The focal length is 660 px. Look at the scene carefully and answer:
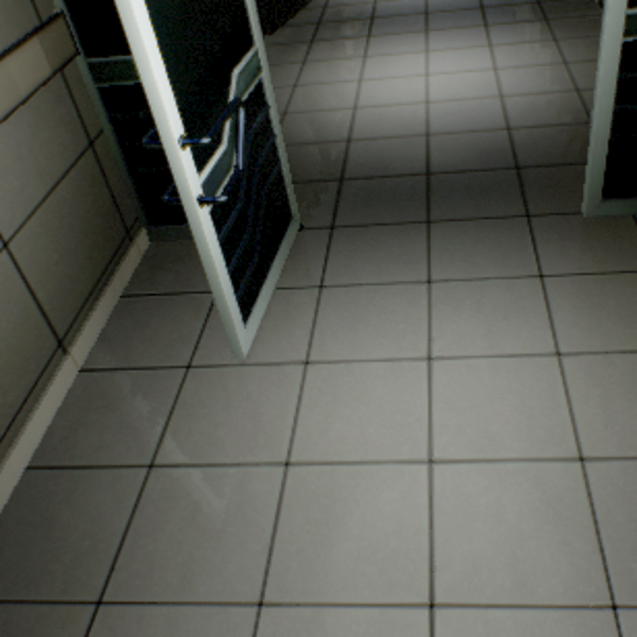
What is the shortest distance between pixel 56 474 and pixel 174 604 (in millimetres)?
754

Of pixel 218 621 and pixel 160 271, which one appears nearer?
pixel 218 621

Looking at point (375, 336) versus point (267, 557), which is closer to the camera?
point (267, 557)

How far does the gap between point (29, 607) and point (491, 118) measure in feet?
11.7

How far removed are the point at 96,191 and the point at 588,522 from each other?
8.18 ft

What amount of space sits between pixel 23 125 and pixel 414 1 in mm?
4805

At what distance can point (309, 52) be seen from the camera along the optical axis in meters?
5.58

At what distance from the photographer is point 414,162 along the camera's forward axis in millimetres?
3860

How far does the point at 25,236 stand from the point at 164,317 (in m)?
0.70

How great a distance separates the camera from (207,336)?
9.67 feet

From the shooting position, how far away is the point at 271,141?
10.0ft

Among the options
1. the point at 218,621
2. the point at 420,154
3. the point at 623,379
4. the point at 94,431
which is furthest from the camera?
the point at 420,154

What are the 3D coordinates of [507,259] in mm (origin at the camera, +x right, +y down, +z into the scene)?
(889, -278, 3018)

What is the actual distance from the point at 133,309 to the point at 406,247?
1.33 metres

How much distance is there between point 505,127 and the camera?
403 cm

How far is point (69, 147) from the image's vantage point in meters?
2.93

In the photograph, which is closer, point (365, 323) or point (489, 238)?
point (365, 323)

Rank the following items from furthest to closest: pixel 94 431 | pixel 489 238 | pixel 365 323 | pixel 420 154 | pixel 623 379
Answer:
pixel 420 154 > pixel 489 238 > pixel 365 323 > pixel 94 431 > pixel 623 379

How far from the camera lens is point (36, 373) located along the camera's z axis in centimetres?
265

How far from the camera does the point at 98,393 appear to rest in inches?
109

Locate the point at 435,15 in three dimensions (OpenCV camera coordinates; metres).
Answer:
(1.07, -2.74, 5.88)

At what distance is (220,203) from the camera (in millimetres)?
2316

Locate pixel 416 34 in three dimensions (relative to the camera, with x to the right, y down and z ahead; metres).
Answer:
(0.85, -2.43, 5.56)
